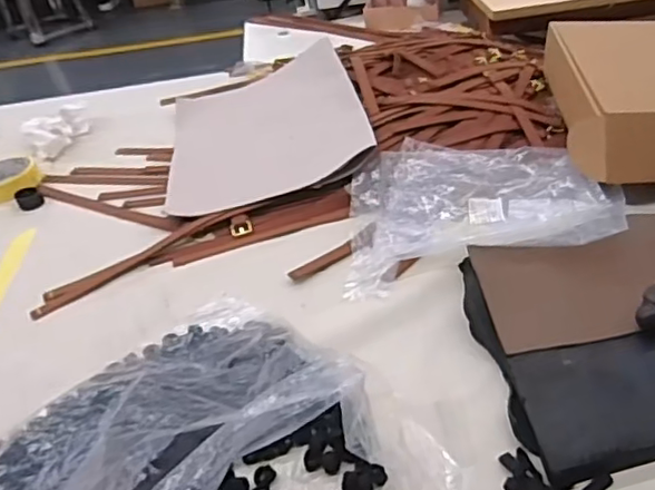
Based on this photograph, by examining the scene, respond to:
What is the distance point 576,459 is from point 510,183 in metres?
0.397

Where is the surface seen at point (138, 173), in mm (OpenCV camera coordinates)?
(-256, -107, 991)

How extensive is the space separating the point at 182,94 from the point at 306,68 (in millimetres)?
244

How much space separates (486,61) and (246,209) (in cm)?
46.5

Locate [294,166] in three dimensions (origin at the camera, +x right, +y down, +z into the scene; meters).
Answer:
(-0.036, -0.106, 0.865)

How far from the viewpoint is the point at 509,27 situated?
1.284 m

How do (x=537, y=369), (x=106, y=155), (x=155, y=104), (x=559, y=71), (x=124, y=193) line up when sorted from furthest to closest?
1. (x=155, y=104)
2. (x=106, y=155)
3. (x=124, y=193)
4. (x=559, y=71)
5. (x=537, y=369)

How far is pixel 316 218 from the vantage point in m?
0.784

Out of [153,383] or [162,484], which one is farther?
[153,383]

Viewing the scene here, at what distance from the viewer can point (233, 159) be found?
918 millimetres

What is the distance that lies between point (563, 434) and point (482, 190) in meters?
0.364

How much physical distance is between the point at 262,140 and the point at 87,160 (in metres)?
0.276

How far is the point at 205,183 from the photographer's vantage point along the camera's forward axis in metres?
0.883

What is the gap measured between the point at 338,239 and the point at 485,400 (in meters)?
0.269

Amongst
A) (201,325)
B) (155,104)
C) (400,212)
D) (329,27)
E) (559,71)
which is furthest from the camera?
(329,27)

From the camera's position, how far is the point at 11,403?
0.687 meters

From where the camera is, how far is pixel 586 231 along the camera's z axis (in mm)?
623

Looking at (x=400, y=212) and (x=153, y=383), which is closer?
(x=153, y=383)

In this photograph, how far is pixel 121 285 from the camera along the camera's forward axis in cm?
77.6

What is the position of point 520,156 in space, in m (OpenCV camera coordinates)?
(0.248, -0.115, 0.779)

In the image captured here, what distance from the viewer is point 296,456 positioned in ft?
1.770

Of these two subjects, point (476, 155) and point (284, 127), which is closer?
point (476, 155)

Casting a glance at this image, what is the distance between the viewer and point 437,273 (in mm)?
671
